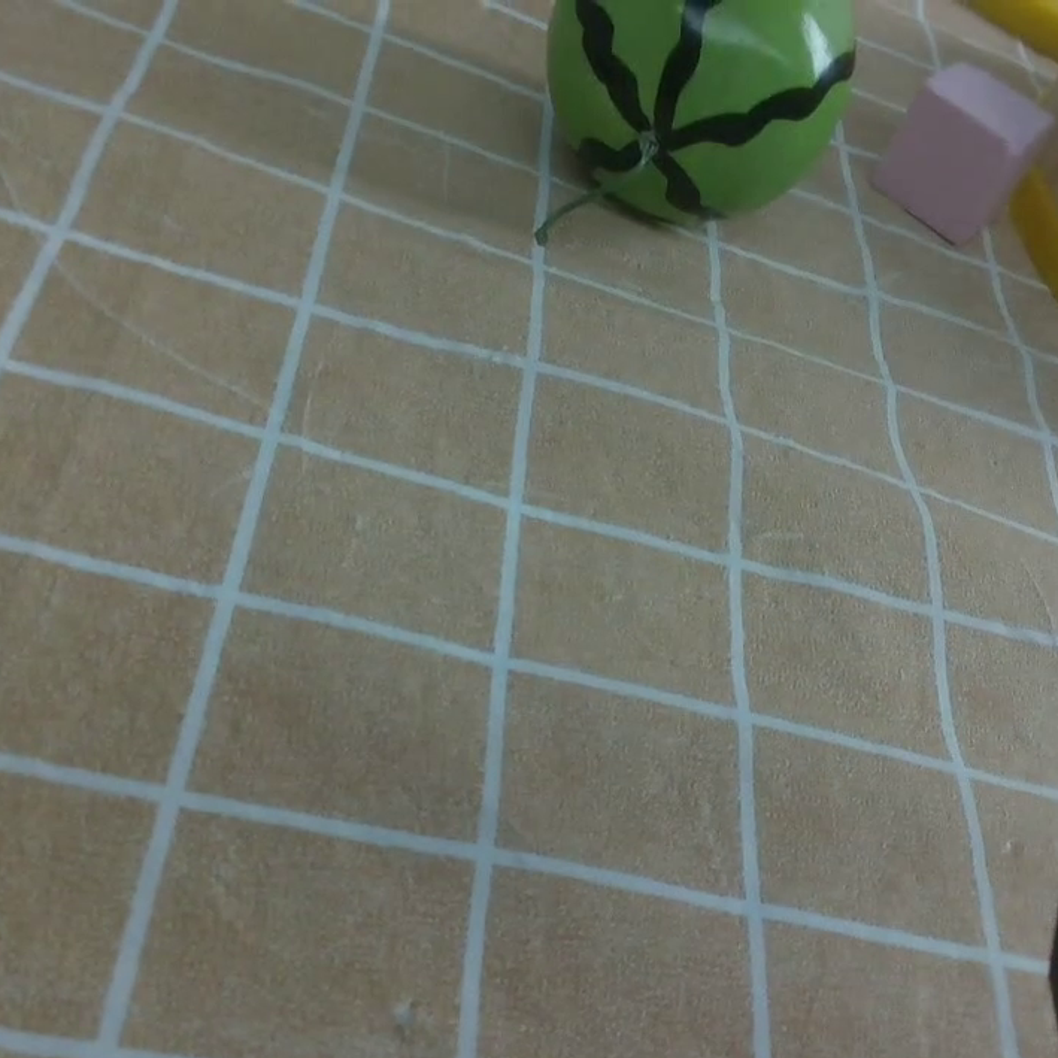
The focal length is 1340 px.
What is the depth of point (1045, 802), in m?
0.276
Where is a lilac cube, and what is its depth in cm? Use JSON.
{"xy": [969, 136], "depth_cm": 39.6}
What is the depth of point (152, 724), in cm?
20.7
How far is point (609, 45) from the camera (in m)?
0.312
